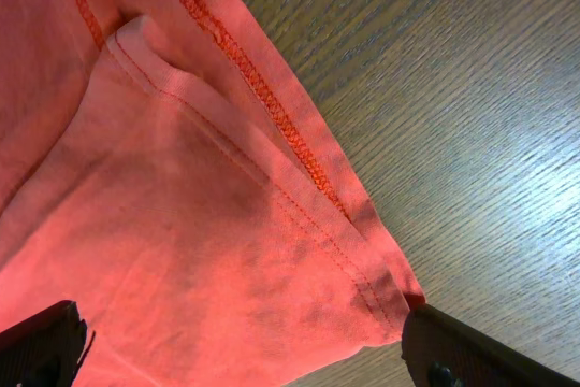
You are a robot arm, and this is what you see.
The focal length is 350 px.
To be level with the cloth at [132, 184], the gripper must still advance 8 centimeters.
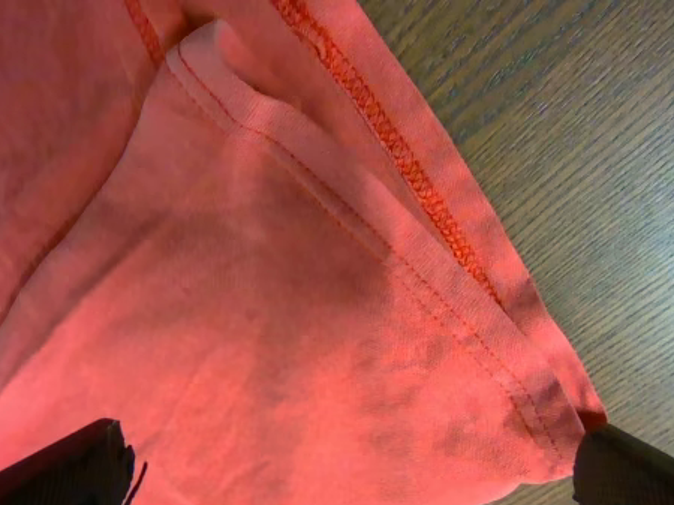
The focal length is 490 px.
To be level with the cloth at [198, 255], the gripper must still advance 8 centimeters.
